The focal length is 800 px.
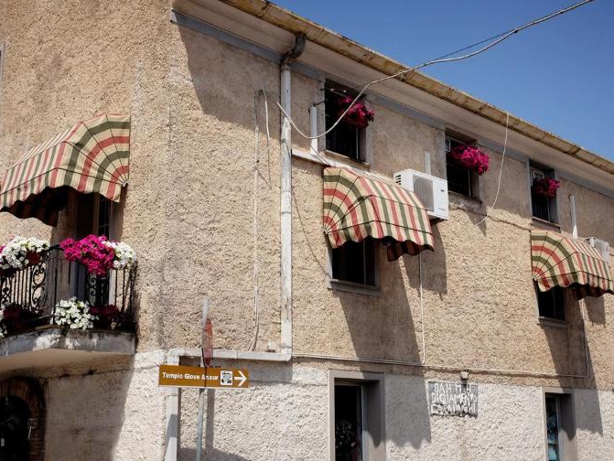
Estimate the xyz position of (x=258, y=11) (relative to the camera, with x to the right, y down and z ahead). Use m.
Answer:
(-0.70, -3.17, 11.69)

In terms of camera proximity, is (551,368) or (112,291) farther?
(551,368)

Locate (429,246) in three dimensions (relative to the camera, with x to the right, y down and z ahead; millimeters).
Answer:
(1905, 251, 12446)

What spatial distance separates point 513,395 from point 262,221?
6250 millimetres

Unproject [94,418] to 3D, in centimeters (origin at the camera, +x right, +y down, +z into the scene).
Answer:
(-291, 257, 1081)

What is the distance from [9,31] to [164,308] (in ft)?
24.9

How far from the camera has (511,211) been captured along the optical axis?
15939 mm

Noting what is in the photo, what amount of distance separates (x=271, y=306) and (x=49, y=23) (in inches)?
255

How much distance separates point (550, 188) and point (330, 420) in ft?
26.2

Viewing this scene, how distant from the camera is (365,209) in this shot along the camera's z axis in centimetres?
1195

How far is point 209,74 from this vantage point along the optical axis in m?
11.5

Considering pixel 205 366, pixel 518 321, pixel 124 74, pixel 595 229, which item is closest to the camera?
pixel 205 366

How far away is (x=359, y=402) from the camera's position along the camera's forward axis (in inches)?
492

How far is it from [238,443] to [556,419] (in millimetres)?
7986

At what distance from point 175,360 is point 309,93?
5.05 m

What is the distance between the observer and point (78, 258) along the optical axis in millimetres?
9913

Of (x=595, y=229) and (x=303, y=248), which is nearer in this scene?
(x=303, y=248)

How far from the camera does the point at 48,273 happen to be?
1123 centimetres

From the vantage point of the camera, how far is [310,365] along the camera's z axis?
1160 centimetres

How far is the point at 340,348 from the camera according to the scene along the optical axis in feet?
39.6

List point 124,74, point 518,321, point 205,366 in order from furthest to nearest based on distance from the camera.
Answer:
point 518,321, point 124,74, point 205,366

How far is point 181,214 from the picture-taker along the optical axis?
10639mm

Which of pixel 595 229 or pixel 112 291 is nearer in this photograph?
pixel 112 291
